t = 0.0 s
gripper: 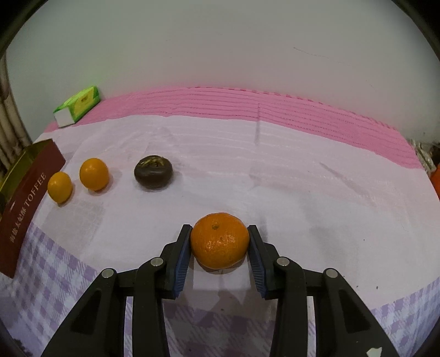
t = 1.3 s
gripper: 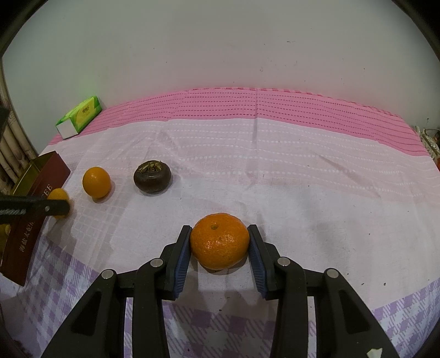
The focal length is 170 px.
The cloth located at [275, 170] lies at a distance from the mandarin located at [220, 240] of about ten centimetres.
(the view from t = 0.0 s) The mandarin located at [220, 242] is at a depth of nine centimetres.
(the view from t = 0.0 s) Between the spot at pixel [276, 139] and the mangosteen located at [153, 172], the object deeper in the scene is the spot at pixel [276, 139].
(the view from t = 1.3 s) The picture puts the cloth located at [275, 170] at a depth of sixteen centimetres.
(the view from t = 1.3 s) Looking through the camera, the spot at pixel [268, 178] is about sixteen centimetres away.
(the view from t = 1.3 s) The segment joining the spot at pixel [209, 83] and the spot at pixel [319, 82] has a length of twenty-five centimetres.
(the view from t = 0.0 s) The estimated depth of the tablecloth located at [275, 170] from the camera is seventeen centimetres.
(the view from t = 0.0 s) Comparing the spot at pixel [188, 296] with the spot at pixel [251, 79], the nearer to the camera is the spot at pixel [188, 296].
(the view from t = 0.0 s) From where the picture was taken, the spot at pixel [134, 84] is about thirty-four centimetres away.
